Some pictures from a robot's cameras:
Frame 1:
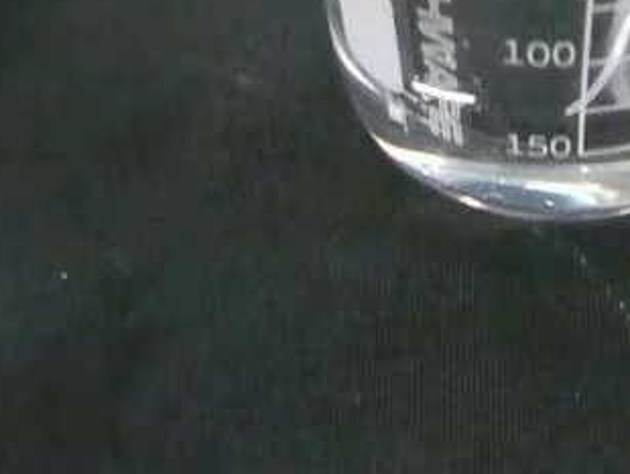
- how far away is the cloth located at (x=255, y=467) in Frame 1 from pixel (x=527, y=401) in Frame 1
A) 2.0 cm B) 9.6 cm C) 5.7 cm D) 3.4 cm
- D
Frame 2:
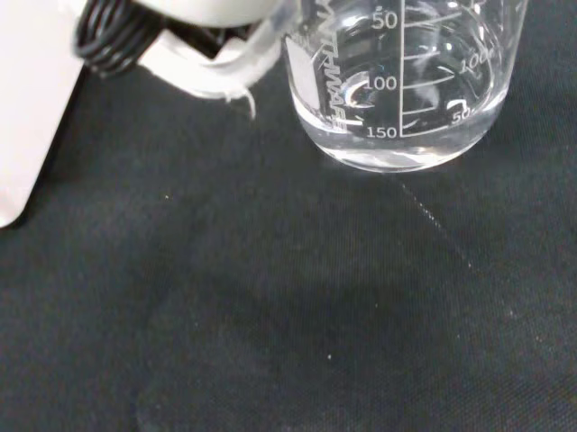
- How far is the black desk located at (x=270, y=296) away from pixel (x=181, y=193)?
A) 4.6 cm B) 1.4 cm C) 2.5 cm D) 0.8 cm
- A
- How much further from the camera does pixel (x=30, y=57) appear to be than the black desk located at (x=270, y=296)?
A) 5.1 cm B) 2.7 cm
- B
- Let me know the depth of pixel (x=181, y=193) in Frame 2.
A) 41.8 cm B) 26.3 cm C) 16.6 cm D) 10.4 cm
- C
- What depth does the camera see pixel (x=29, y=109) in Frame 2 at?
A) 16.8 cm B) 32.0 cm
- A
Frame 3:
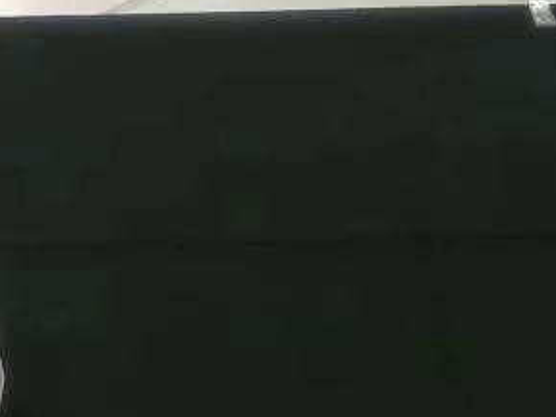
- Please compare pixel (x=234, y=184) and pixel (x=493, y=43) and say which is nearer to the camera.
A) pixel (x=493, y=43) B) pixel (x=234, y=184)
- B
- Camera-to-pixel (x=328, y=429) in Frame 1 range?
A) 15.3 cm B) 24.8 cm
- A
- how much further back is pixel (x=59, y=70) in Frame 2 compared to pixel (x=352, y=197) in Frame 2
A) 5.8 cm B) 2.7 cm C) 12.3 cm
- B
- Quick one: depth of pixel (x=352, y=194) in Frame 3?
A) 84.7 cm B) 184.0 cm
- A
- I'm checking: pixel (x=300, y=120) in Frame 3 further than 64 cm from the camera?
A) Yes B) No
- A
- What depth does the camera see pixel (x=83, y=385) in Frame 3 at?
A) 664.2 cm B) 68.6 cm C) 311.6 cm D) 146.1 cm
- B
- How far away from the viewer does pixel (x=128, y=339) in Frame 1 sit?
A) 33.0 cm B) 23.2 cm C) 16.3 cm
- C
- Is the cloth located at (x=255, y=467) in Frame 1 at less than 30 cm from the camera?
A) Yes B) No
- A
